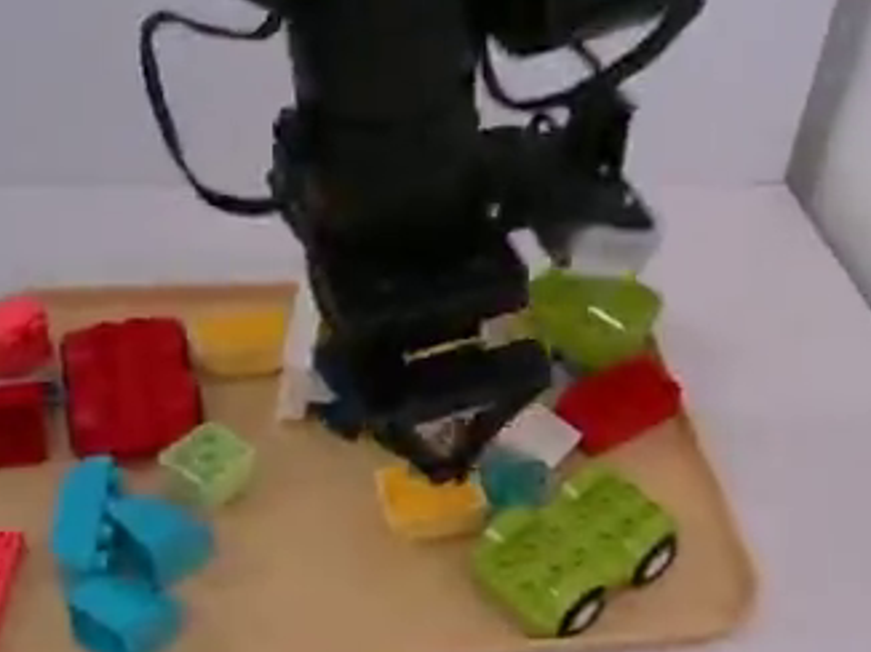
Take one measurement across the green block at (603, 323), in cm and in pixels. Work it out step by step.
Real size ~ 6.8 cm
Edge pixels: (532, 315), (651, 329)
Size in pixels = sqrt((651 - 532)**2 + (329 - 315)**2) = 120 px
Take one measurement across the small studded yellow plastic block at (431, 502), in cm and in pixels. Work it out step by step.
Real size ~ 4.9 cm
Edge pixels: (380, 502), (484, 502)
Size in pixels = 484 - 380 = 104 px
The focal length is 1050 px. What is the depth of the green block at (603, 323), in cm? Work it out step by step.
Depth = focal length * real size / size in pixels = 1050 * 6.8 / 120 = 59.5 cm
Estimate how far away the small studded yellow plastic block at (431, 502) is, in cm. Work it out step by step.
Depth = focal length * real size / size in pixels = 1050 * 4.9 / 104 = 49.5 cm
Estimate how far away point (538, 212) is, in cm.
38.8
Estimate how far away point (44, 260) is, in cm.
63.3
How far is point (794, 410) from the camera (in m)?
0.623
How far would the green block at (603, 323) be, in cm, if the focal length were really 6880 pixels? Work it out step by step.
Depth = focal length * real size / size in pixels = 6880 * 6.8 / 120 = 389.9 cm
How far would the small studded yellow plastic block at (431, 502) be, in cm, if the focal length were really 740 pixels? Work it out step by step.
Depth = focal length * real size / size in pixels = 740 * 4.9 / 104 = 34.9 cm
